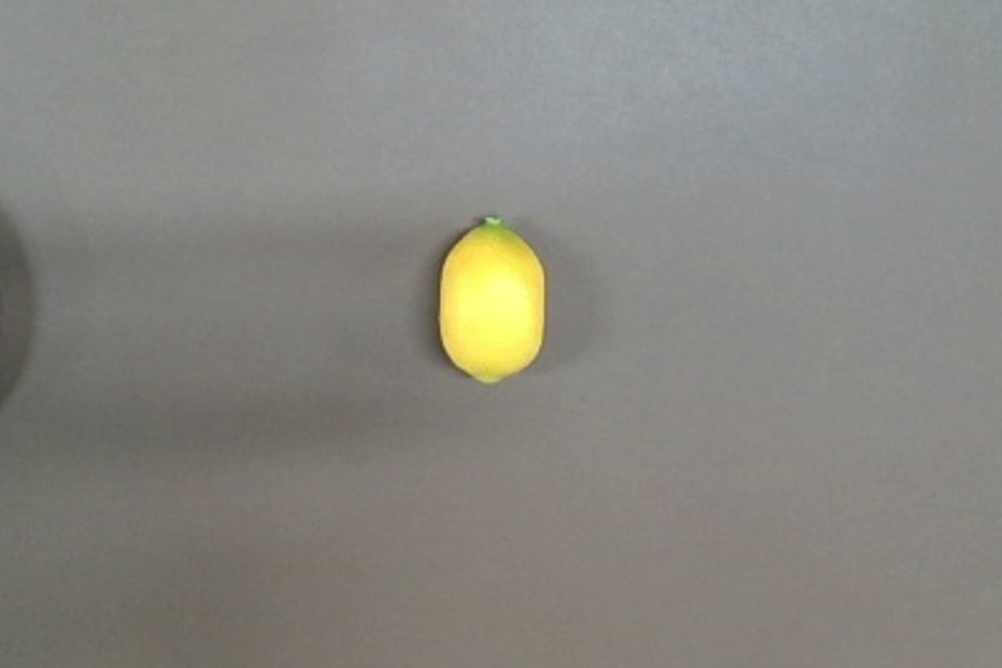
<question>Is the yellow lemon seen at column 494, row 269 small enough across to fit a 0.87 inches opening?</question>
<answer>Nope.</answer>
